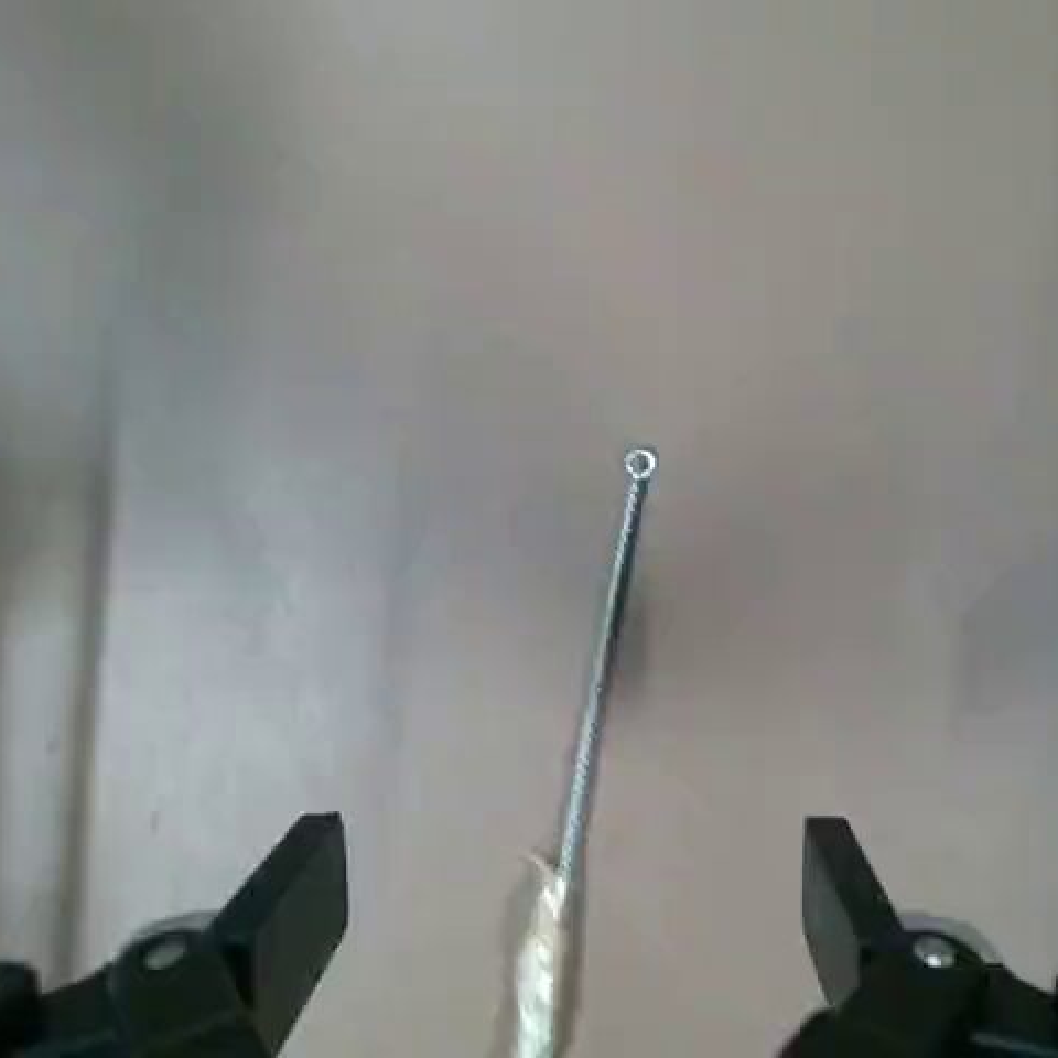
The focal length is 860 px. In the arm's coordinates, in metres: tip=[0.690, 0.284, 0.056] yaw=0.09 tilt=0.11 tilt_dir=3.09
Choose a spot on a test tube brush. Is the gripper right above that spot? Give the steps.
Test tube brush: pixel (602, 640)
Going straight down, the gripper lands at: (612, 743)
Error right in the picture ≈ -0.002 m
Error up in the picture ≈ 0.025 m
Picture right, in the arm's axes = (cos(yaw), sin(yaw)) = (cos(0.09), sin(0.09)) = (0.996, 0.090)
Picture up, in the arm's axes = (-sin(yaw), cos(yaw)) = (-0.090, 0.996)
Move = error right × picture right + error up × picture up = -0.002 × (0.996, 0.090) + 0.025 × (-0.090, 0.996) = (-0.004, 0.025) m
Target = tip + move = (0.690, 0.284) + (-0.004, 0.025) = (0.686, 0.309) m
Distance to move = √((-0.004)² + 0.025²) = 0.025 m
Lined up (within 0.02 m)? 0.025 ≥ 0.02, so no
